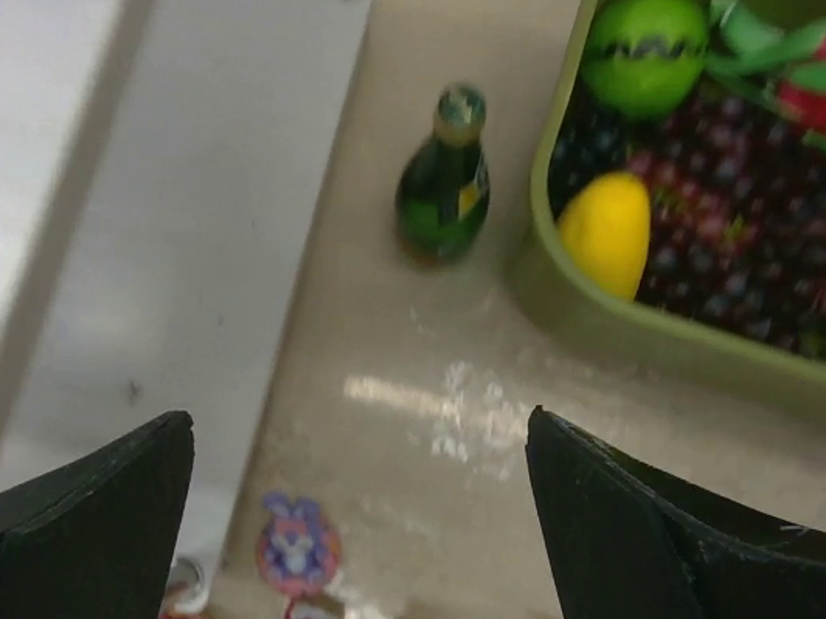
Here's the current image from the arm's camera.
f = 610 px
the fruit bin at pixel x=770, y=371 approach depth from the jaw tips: 12 centimeters
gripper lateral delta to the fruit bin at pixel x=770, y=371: right by 23 centimeters
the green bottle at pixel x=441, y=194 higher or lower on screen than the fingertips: higher
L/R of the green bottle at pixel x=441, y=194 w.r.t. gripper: right
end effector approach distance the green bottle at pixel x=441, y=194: 24 centimeters
